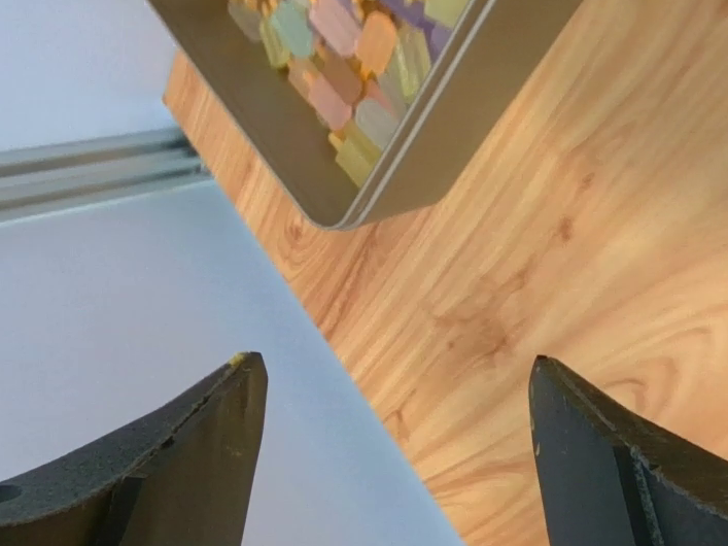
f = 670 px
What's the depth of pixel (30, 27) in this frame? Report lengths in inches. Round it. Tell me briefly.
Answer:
Pixel (30, 27) has a depth from the camera of 15in.
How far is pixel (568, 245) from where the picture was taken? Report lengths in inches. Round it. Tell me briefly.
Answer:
From where the picture was taken, pixel (568, 245) is about 10in away.
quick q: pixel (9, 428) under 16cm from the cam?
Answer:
no
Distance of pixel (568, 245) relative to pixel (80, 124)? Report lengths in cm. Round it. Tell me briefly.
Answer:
Measured in 3D, the distance from pixel (80, 124) to pixel (568, 245) is 33cm.
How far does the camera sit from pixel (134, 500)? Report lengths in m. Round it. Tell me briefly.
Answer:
Along the camera's viewing axis, pixel (134, 500) is 0.08m out.
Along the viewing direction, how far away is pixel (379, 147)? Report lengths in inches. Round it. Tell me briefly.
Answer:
Seen from the camera, pixel (379, 147) lies at a depth of 12in.
